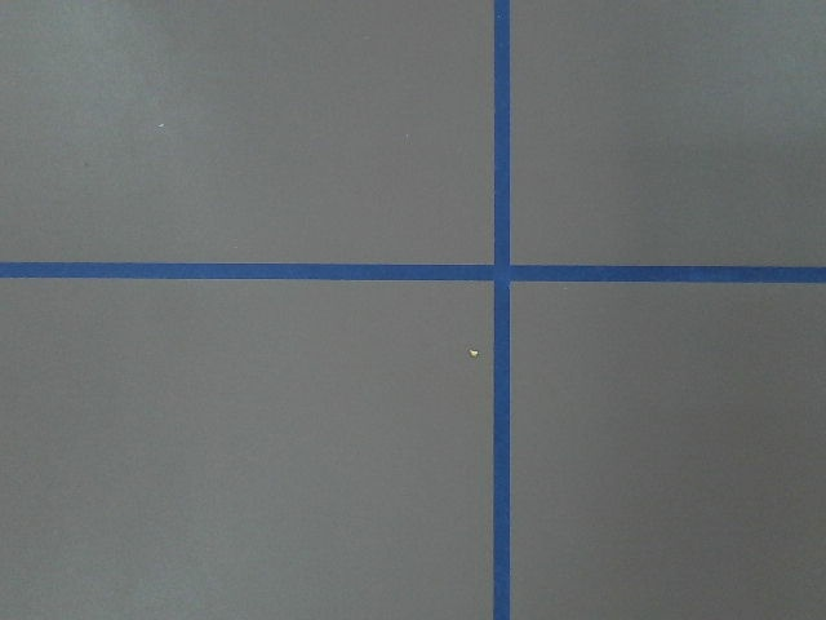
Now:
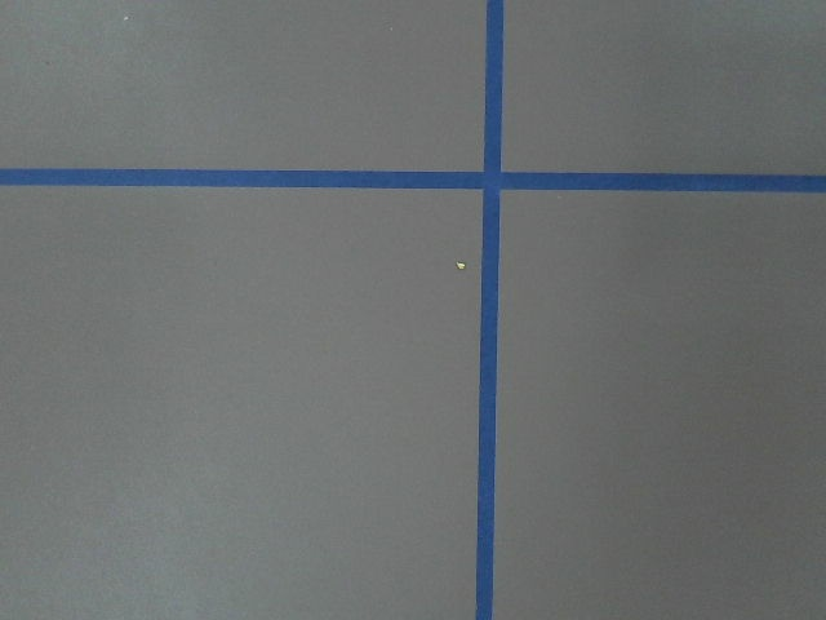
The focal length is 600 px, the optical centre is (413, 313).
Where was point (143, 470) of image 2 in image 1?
[165, 553]
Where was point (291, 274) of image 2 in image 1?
[311, 361]
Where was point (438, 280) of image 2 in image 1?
[452, 367]
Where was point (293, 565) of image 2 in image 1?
out of view
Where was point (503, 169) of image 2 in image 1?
[513, 263]
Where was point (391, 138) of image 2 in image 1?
[407, 234]
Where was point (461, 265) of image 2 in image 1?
[474, 352]
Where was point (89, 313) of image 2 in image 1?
[118, 398]
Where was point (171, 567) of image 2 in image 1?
out of view
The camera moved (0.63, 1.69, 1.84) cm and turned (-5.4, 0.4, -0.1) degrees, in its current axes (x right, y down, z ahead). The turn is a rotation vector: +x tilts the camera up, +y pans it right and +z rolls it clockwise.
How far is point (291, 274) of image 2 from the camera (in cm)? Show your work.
In image 1: (311, 361)
Lens distortion: small
Corrected for the turn = (311, 361) rotated by (5.4, -0.4, 0.1) degrees = (307, 304)
Shift in y = 304 - 274 = 30 px
Pixels from centre = 304 - 313 = -9 px
Depth = (focal length * move down - pixels from centre * move ahead) / shift = (600 * 1.69 - (-9) * 1.84) / 30 = (1014 - (-16.56)) / 30 = 1030.56 / 30 = 34.4 cm
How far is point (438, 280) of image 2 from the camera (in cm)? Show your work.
In image 1: (452, 367)
Lens distortion: small
Corrected for the turn = (452, 367) rotated by (5.4, -0.4, 0.1) degrees = (448, 310)
Shift in y = 310 - 280 = 30 px
Pixels from centre = 310 - 313 = -3 px
Depth = (focal length * move down - pixels from centre * move ahead) / shift = (600 * 1.69 - (-3) * 1.84) / 30 = (1014 - (-5.52)) / 30 = 1019.52 / 30 = 34.0 cm
